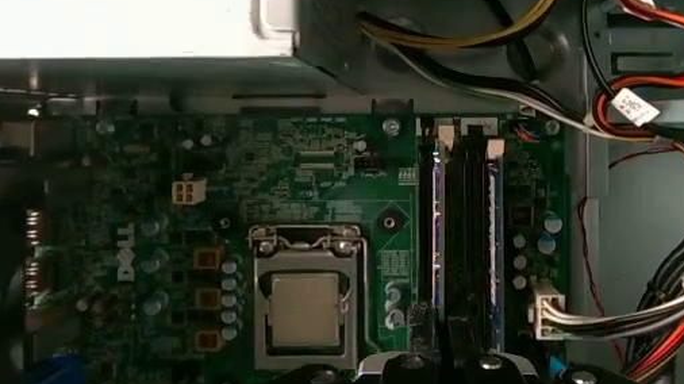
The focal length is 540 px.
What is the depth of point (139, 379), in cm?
24.2
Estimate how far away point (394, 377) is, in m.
0.10
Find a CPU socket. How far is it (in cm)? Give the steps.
Position in the image: (306, 265)
Edge pixels: (254, 298), (361, 296)
Size in the image = sqrt((361 - 254)^2 + (298 - 296)^2) = 107 px
Physical size ≈ 4.7 cm
Distance = focal length * physical size / size in the image = 540 * 4.7 / 107 = 23.7 cm
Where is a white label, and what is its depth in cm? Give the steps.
Position in the image: (627, 102)
Edge pixels: (616, 94), (651, 120)
Size in the image = sqrt((651 - 616)^2 + (120 - 94)^2) = 44 px
Physical size ≈ 1.3 cm
Distance = focal length * physical size / size in the image = 540 * 1.3 / 44 = 16.0 cm
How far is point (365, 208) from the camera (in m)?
0.24
